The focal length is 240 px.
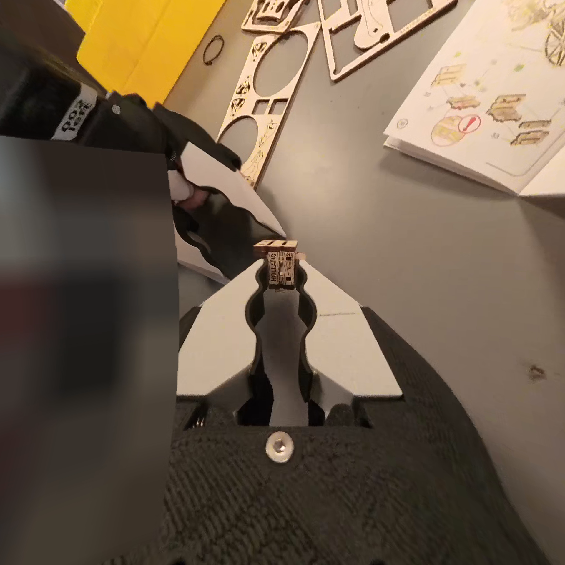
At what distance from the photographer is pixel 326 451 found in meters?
0.049

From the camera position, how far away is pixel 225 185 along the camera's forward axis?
18.8cm

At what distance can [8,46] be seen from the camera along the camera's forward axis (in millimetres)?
95

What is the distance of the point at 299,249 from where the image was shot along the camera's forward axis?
0.200 meters

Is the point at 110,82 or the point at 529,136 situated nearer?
the point at 529,136

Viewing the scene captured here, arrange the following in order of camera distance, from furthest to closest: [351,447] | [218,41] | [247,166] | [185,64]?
[185,64], [218,41], [247,166], [351,447]

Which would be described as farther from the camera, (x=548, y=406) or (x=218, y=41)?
(x=218, y=41)

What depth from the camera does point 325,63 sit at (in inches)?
8.37

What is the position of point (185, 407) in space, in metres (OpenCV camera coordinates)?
(-0.025, 0.032, 0.062)

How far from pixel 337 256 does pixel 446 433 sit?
13.7 centimetres

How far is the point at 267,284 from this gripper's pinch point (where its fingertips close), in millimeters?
30

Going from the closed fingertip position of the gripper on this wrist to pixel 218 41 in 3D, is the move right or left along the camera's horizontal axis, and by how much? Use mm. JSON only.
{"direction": "left", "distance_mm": 84}

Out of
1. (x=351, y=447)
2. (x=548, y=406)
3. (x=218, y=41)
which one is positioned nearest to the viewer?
(x=351, y=447)

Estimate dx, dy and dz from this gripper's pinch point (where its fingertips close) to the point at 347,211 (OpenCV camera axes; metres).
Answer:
(0.051, -0.041, 0.029)

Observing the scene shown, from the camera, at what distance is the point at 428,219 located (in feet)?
0.499

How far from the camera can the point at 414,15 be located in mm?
174

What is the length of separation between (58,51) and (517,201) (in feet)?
9.569

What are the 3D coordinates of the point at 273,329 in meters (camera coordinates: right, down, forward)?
(-0.008, 0.041, 0.204)

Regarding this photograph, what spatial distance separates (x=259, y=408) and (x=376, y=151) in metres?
0.222

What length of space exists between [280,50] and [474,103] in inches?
8.22

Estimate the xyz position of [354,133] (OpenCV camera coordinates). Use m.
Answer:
(0.057, -0.118, 0.188)

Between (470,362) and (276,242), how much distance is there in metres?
0.129

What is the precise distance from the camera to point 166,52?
1.072 ft

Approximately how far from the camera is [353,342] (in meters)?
0.080

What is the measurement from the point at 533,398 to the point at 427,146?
0.148 meters

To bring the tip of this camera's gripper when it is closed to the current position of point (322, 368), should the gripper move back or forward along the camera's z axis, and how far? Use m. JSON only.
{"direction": "back", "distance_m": 0.082}

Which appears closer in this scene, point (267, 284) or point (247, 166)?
point (267, 284)
